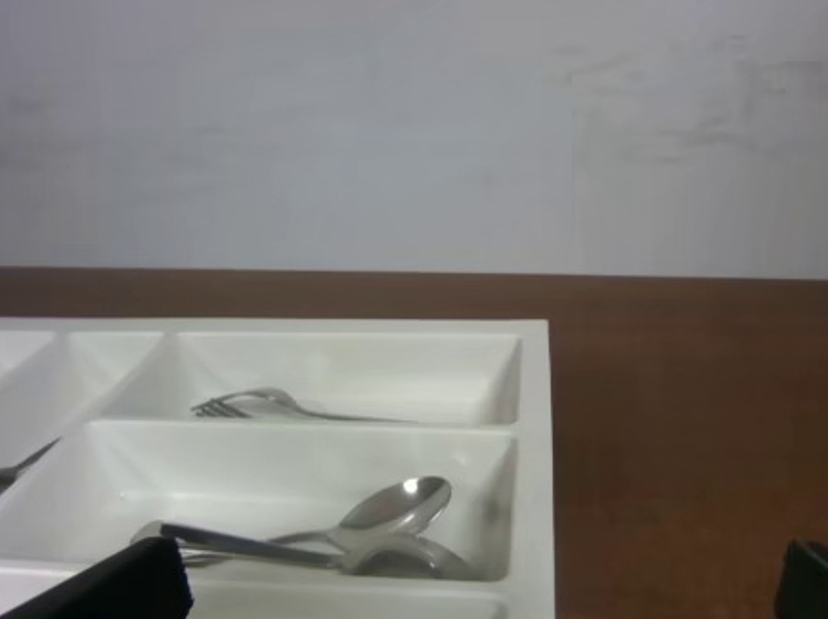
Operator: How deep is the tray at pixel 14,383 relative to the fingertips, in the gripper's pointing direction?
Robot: 10.8 in more.
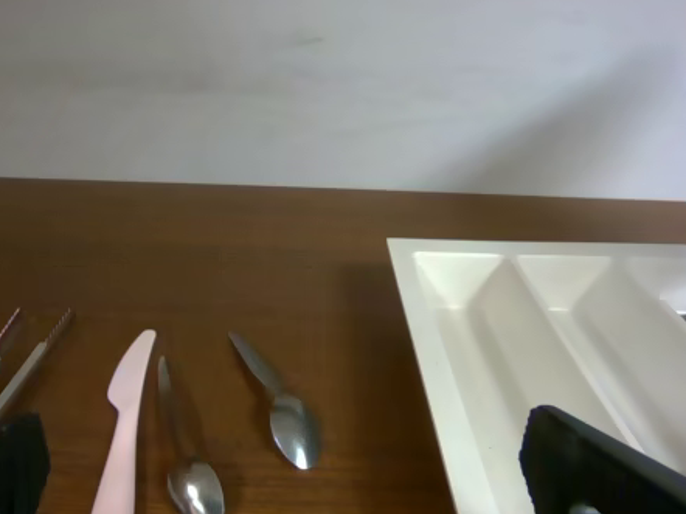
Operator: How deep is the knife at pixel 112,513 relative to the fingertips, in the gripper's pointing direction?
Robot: 4.0 in more.
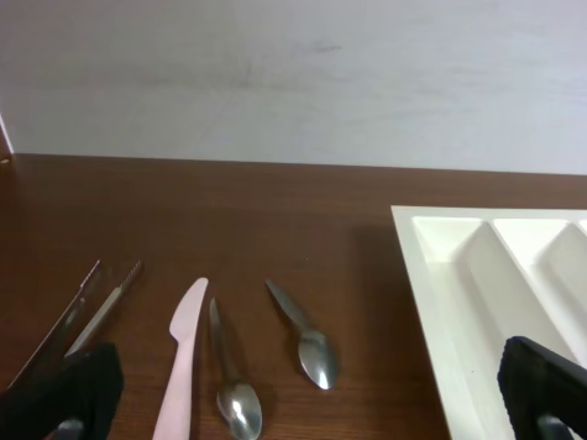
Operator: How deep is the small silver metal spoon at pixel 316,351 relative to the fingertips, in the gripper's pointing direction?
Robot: 5.7 in more.
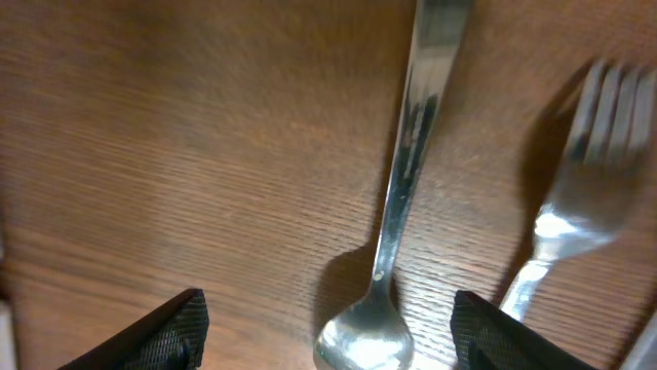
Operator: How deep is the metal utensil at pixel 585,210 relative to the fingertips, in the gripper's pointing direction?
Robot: 1.1 in more.
